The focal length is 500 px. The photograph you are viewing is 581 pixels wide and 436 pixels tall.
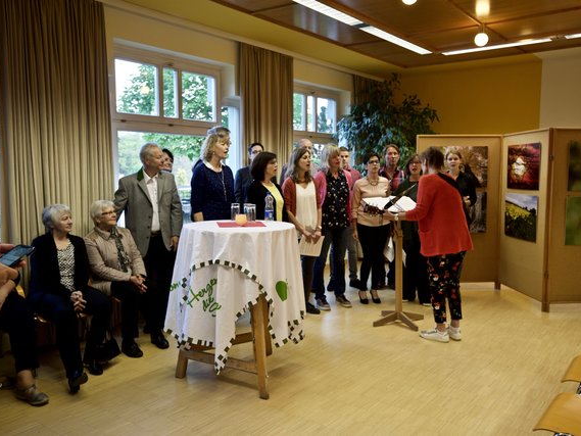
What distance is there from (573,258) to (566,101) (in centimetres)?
296

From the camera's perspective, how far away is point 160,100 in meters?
5.12

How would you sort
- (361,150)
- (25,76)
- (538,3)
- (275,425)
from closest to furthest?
(275,425) → (25,76) → (538,3) → (361,150)

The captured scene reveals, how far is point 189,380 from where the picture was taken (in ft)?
10.8

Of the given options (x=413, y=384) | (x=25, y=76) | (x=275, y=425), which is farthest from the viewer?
(x=25, y=76)

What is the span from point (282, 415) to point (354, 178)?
3.25m

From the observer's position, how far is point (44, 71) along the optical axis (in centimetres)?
390

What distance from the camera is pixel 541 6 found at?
456 cm

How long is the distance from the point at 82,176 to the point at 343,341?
252cm

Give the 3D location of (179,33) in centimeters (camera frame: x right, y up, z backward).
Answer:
(-111, 185, -507)

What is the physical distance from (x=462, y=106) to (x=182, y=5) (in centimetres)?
469

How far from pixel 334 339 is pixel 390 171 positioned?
2132mm

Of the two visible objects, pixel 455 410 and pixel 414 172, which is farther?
pixel 414 172

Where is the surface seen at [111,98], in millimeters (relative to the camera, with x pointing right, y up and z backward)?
(-1615, 1081, -4589)

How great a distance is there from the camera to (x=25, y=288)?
12.7 feet

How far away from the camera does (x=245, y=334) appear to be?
3394 millimetres

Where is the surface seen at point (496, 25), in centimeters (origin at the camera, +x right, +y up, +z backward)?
(215, 201, -518)

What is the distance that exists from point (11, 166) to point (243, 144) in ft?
8.33

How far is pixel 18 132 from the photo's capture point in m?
3.79

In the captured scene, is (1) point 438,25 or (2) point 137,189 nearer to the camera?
(2) point 137,189

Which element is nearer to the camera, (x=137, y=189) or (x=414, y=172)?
(x=137, y=189)

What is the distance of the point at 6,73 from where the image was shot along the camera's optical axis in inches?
145

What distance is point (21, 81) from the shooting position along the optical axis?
377 cm
